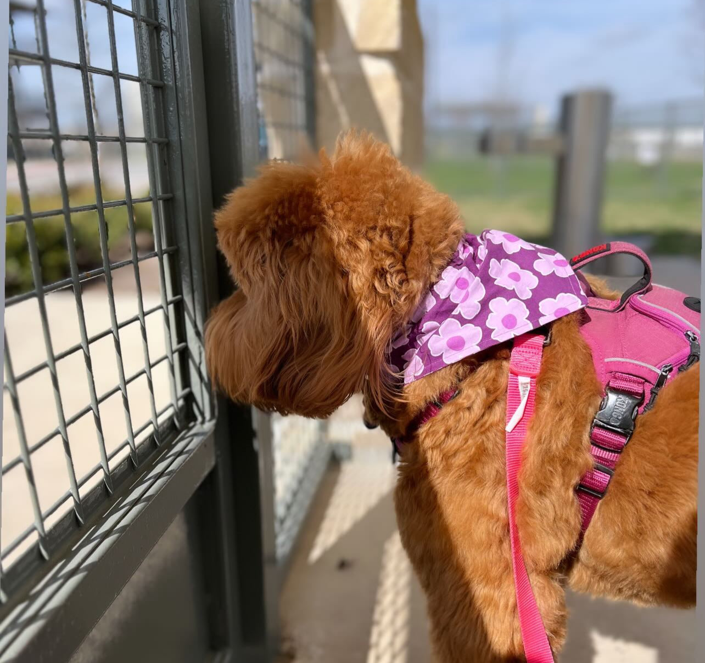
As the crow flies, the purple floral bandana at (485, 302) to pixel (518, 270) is 1.9 inches.
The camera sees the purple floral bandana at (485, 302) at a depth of 29.9 inches.
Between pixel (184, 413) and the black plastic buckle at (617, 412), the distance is 18.8 inches.
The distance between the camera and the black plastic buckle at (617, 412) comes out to 29.3 inches.
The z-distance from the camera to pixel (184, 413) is 36.0 inches.
